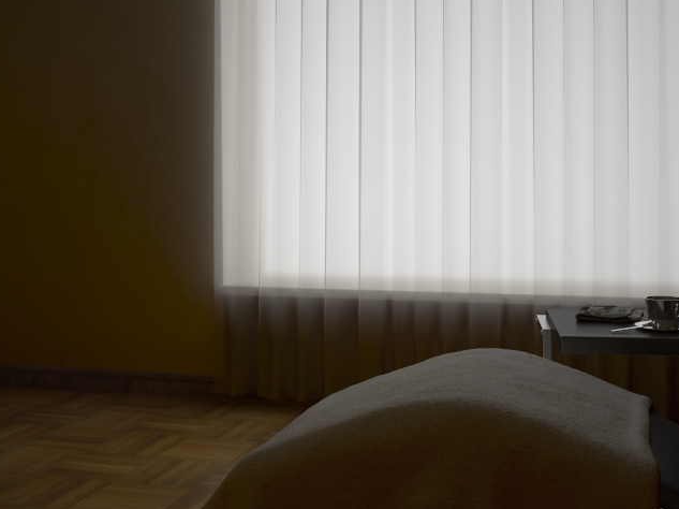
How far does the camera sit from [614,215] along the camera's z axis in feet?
11.1

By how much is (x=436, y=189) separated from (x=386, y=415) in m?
1.90

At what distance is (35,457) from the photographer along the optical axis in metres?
3.19

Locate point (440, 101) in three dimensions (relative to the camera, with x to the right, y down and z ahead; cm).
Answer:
(38, -58, 356)

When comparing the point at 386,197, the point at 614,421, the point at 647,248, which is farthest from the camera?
the point at 386,197

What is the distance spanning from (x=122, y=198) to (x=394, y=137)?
125cm

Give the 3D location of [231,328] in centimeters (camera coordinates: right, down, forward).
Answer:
(-44, 29, 385)

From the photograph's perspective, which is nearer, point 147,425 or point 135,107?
point 147,425

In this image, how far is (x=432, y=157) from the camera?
3583 millimetres

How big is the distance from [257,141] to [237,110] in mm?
151

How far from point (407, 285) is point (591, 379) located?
1516 millimetres

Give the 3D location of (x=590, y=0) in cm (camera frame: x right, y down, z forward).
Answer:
(91, -92, 337)

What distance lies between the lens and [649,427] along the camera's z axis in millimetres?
1917

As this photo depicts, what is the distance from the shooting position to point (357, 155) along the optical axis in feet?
12.1

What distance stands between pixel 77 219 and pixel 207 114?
0.77m

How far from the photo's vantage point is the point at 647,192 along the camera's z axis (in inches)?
133

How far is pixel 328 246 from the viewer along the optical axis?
369 cm

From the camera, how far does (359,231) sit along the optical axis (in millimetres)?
3658

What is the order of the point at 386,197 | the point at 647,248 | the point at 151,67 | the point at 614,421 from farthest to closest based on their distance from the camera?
the point at 151,67 → the point at 386,197 → the point at 647,248 → the point at 614,421

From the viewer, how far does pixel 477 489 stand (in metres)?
1.71

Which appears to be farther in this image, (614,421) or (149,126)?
(149,126)

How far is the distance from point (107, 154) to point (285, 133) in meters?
0.86

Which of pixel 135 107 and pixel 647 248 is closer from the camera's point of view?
pixel 647 248
